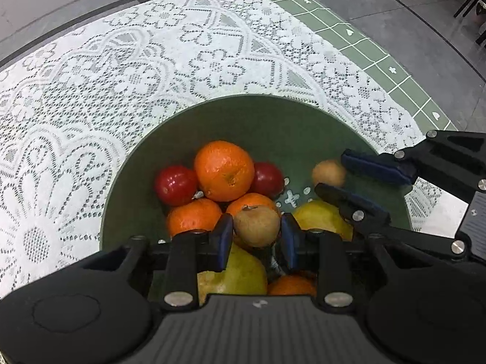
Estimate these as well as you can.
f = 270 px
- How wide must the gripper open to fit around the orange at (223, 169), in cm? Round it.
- Somewhere near 4 centimeters.
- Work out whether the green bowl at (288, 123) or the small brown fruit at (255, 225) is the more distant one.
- The green bowl is further.
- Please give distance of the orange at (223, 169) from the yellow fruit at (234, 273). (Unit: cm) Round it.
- ~7 centimeters
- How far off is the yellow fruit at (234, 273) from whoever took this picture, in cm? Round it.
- About 15 centimeters.
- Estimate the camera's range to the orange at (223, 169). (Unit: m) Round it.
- I'd estimate 0.18 meters.
